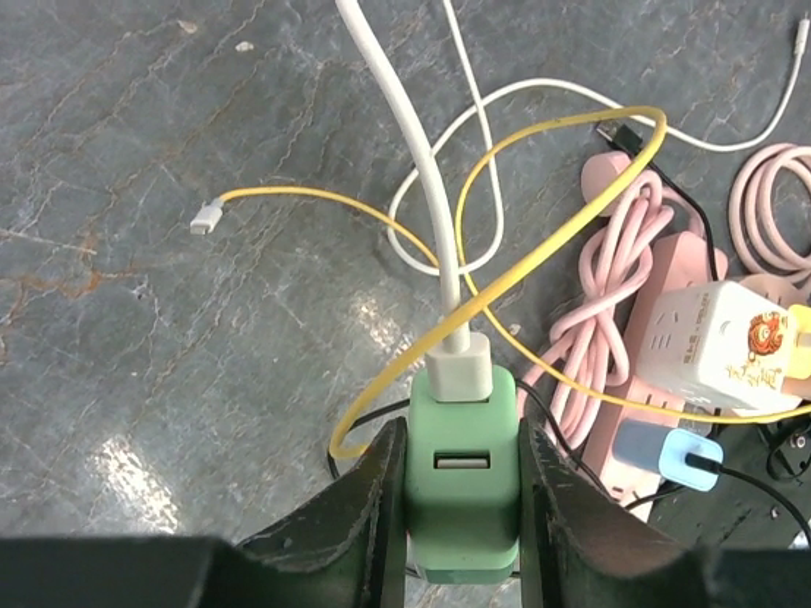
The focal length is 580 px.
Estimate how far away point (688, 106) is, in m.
0.390
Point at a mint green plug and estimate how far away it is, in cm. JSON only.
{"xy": [463, 476], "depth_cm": 12.2}
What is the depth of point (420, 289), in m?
0.318
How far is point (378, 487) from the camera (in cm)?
9.4
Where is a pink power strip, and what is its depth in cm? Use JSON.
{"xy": [678, 267], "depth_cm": 35.5}
